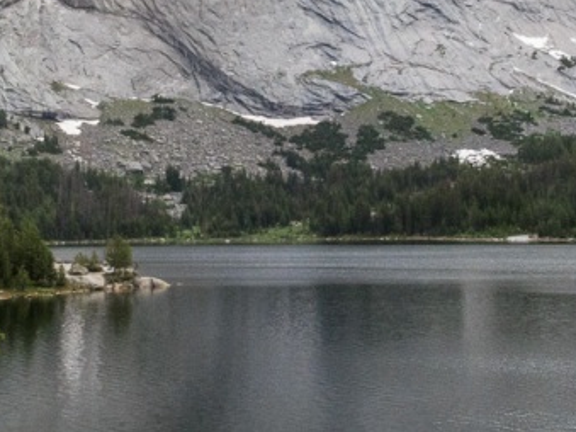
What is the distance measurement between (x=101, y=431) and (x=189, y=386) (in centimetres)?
1284

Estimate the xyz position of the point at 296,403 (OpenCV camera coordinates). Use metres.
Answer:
(0.50, 11.29, 58.51)

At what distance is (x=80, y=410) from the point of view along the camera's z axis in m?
57.6

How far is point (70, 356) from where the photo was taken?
77.2 meters

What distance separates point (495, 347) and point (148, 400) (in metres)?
30.2

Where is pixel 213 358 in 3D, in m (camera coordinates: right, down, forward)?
(-5.90, 11.11, 76.00)

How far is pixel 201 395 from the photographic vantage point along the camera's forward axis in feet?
203

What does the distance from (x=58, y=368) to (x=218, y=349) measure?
1420 cm

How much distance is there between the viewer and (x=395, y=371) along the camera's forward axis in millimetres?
68242

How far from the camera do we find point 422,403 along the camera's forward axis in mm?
57452

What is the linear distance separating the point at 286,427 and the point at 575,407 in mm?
16745

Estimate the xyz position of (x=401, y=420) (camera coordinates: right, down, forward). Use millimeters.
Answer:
(6240, 11197, 53316)

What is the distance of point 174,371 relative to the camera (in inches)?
2770

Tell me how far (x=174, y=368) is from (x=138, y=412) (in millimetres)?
14489

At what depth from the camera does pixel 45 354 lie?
78.1 metres

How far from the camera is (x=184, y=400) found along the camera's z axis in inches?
2380

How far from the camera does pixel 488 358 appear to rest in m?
72.5
